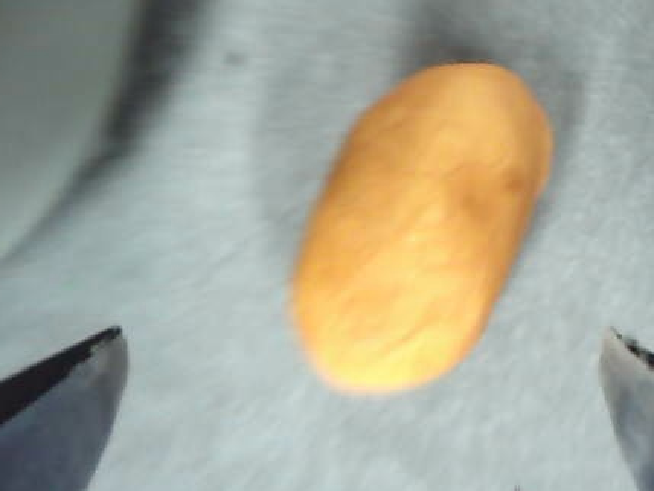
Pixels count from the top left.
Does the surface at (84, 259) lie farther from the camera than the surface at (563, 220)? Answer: Yes
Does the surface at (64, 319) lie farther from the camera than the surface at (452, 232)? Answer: Yes
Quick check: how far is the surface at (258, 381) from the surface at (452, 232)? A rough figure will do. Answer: 107 millimetres
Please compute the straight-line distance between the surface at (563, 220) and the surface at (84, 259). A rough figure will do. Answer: 164 millimetres
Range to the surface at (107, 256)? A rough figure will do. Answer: 248 millimetres
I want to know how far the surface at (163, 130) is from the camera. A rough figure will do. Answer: 237 millimetres
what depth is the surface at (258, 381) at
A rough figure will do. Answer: 239 millimetres
